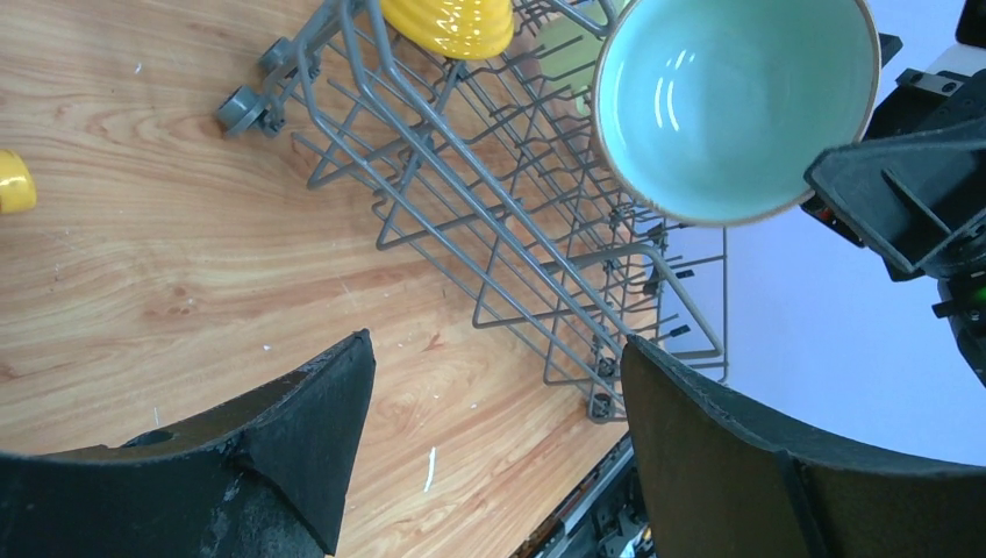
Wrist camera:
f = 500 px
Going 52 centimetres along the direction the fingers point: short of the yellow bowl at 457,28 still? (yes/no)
no
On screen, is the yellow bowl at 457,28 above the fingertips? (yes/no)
yes
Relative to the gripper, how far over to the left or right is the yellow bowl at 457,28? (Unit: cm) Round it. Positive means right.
-3
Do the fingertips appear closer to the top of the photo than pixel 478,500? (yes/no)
yes
